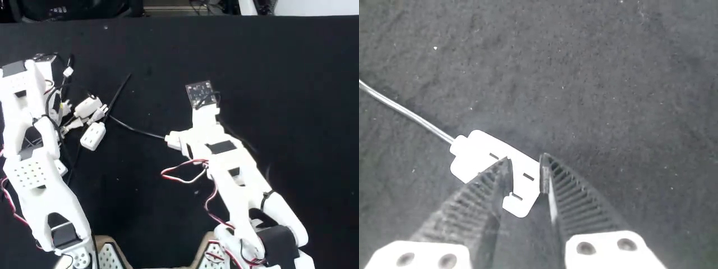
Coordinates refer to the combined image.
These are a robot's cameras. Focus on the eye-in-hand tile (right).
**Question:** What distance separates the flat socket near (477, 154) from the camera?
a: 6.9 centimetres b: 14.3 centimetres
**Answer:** b: 14.3 centimetres

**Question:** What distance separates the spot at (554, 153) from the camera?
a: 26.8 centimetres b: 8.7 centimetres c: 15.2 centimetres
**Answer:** c: 15.2 centimetres

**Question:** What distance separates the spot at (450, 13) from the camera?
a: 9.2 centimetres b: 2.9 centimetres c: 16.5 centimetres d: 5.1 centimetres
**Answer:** c: 16.5 centimetres

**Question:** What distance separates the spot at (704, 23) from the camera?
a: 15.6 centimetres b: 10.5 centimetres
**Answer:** a: 15.6 centimetres

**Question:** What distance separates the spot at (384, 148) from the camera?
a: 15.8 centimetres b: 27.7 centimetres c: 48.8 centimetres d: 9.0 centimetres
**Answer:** a: 15.8 centimetres

